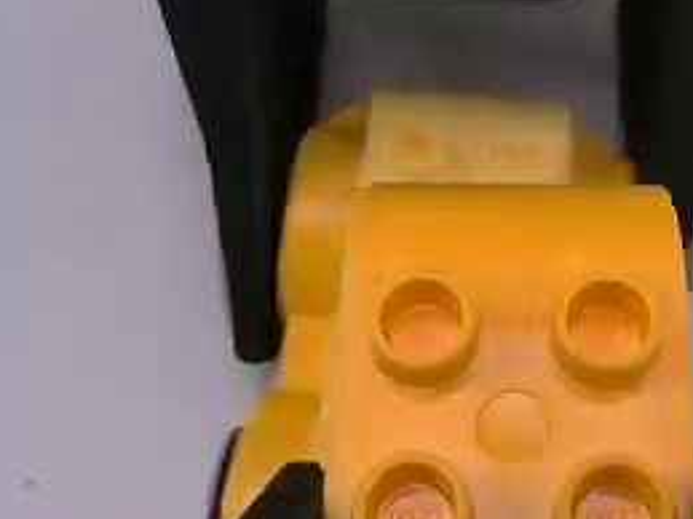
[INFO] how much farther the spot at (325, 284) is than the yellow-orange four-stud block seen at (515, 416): 7 cm
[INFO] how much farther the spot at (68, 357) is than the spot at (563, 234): 10 cm
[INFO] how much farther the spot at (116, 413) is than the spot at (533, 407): 10 cm
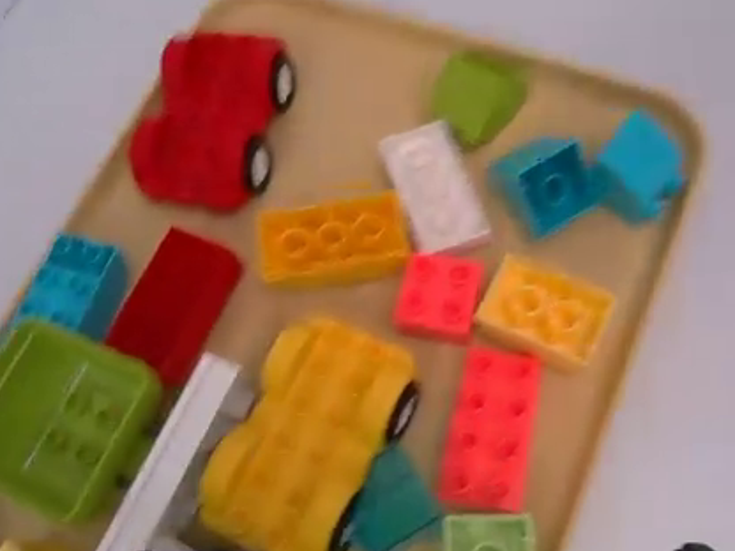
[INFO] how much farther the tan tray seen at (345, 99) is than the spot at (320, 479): 10 cm
